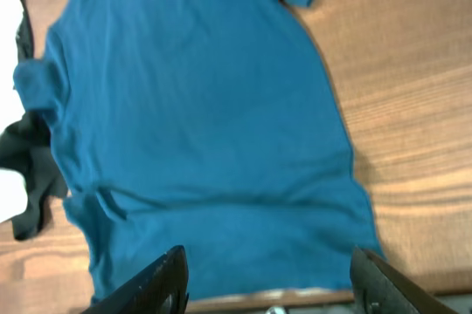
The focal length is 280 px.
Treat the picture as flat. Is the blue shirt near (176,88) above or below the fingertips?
above
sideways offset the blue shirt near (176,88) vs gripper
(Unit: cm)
left 16.0 centimeters
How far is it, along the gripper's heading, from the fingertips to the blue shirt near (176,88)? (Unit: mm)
about 381 millimeters
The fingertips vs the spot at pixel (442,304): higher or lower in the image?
higher
